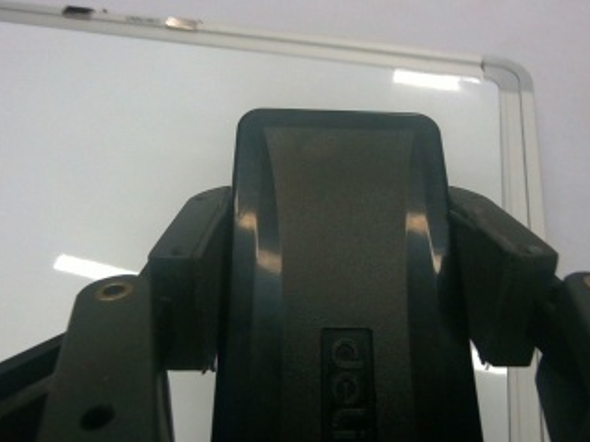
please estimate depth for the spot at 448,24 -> That's 255mm.
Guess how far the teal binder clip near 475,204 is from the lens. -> I'd need a view that shows the teal binder clip, and this one doesn't.
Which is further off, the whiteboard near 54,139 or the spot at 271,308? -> The whiteboard near 54,139, by depth.
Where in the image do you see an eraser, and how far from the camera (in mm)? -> 334,229, 84mm
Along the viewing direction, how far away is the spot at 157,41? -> Looks like 242mm.
